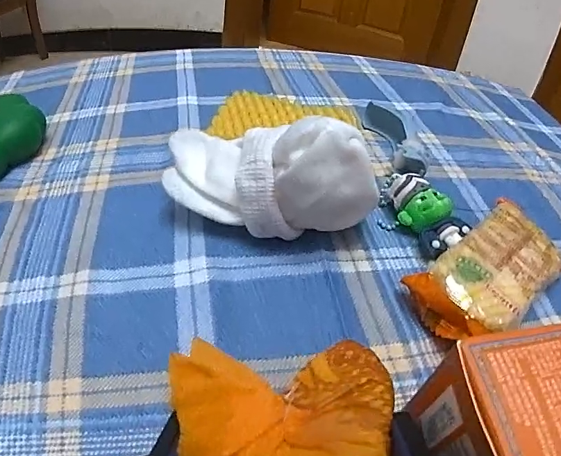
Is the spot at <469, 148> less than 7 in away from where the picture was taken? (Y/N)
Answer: N
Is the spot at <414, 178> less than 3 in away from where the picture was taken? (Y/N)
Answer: N
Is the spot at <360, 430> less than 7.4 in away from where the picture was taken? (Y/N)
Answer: Y
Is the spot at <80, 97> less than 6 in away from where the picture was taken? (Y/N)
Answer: N
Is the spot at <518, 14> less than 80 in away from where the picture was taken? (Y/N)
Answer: Y
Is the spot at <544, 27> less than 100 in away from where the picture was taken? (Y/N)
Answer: Y
